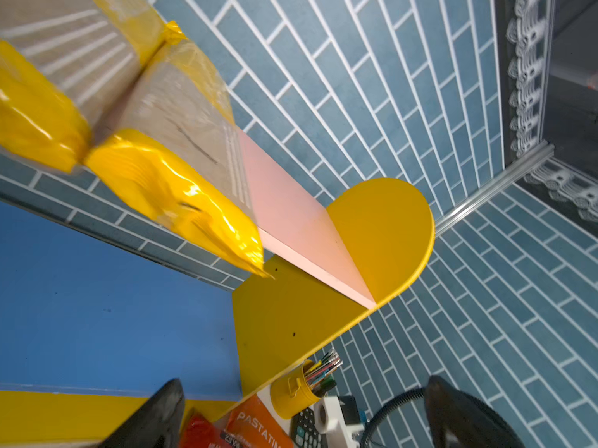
sideways and vertical correction to aim the gripper at the yellow spaghetti pack located at x=47, y=50?
[a] right: 9.4 centimetres; up: 10.3 centimetres
[b] right: 9.4 centimetres; down: 10.3 centimetres
[c] left: 9.4 centimetres; up: 10.3 centimetres
[d] left: 9.4 centimetres; down: 10.3 centimetres
Answer: [c]
How far must the end effector move forward until its tips are level with the yellow spaghetti pack located at x=47, y=50?
[a] 24.2 centimetres
[b] 5.7 centimetres
[c] 9.2 centimetres
[d] 14.9 centimetres
Answer: [b]
